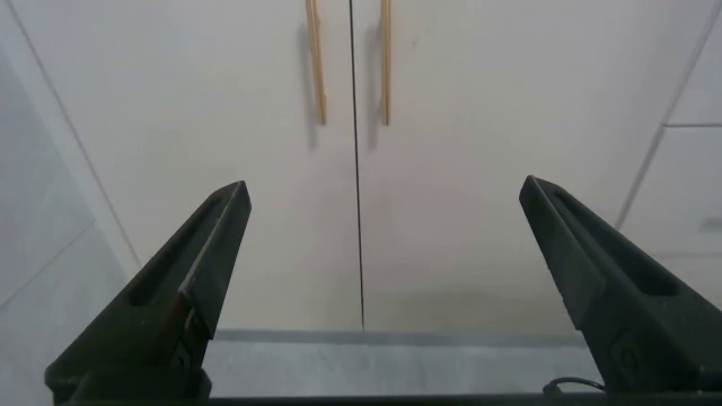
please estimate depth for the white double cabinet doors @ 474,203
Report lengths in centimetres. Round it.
57 cm
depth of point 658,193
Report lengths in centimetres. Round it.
54 cm
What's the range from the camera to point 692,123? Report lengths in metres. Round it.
0.48 m
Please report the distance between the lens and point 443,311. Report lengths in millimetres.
722 mm
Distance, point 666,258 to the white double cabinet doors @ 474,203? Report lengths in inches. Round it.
14 in
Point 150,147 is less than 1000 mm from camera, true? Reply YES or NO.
YES
